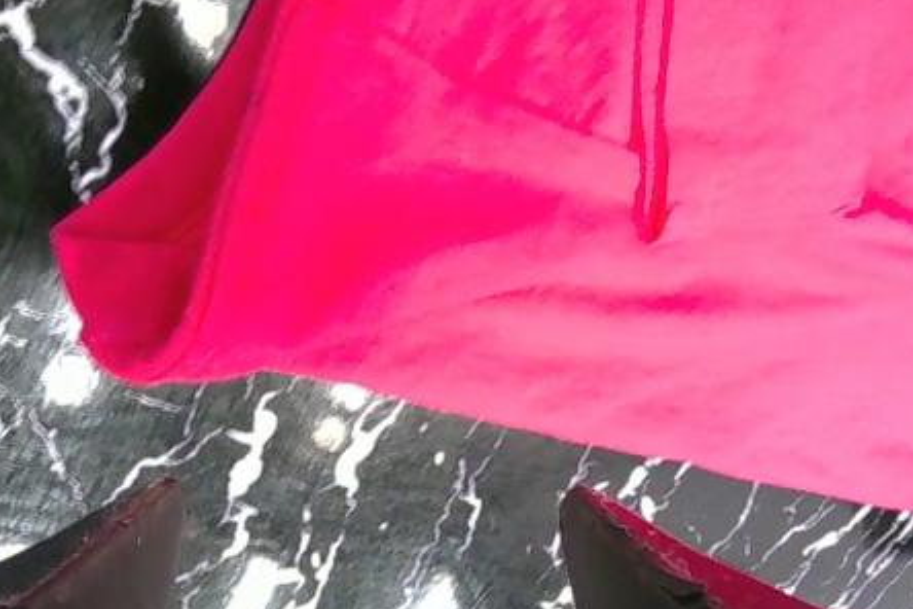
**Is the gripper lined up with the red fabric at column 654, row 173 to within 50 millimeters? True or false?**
false

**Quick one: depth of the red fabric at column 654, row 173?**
around 217 millimeters

